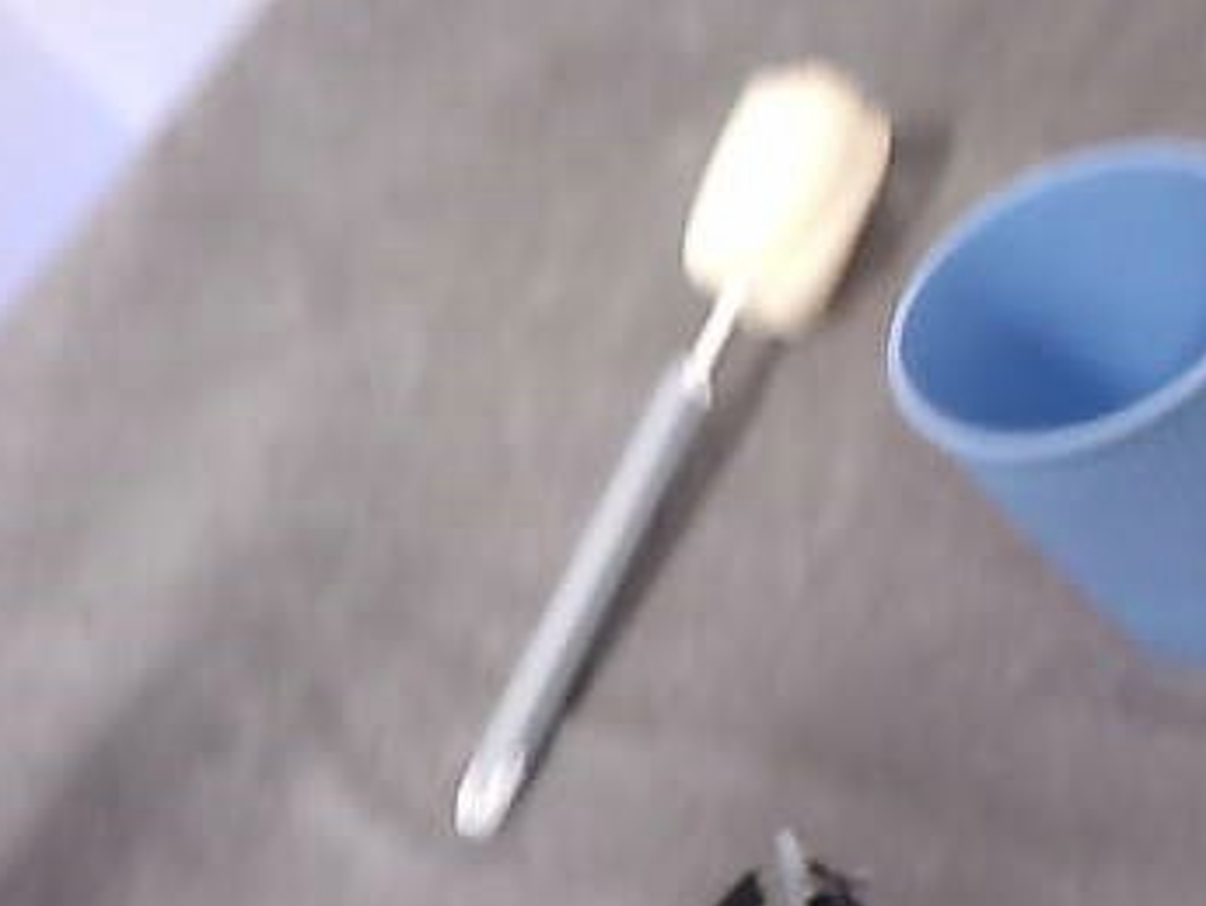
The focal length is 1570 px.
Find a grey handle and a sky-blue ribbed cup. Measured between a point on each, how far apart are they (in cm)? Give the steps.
Grey handle: at (547, 666), depth ≈ 49.0 cm
Sky-blue ribbed cup: at (1092, 348), depth ≈ 38.3 cm
Gap in the image plane ≈ 17.0 cm
Depth gap = 49.0 - 38.3 = 10.7 cm
Distance = √(gap in the image plane² + depth gap²) = √(17.0² + 10.7²) = 20.1 cm
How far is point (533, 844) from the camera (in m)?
0.462
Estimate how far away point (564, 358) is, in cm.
59.3
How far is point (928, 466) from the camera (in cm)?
47.2
